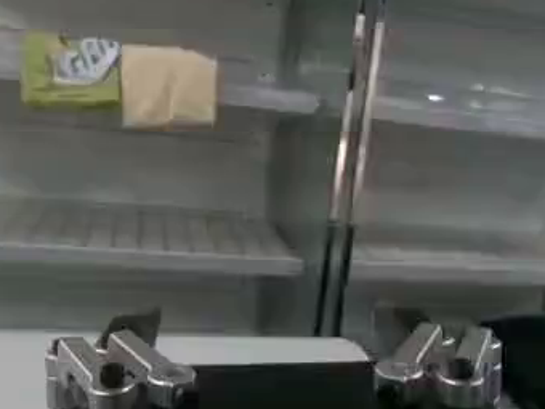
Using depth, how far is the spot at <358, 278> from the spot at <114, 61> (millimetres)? around 697 mm
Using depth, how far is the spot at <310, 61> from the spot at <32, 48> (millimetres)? around 631 mm
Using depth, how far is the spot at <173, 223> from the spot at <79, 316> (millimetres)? around 406 mm
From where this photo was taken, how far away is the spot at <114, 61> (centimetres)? around 104.1 cm
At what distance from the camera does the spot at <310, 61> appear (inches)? around 51.3 in
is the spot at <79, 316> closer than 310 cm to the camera yes
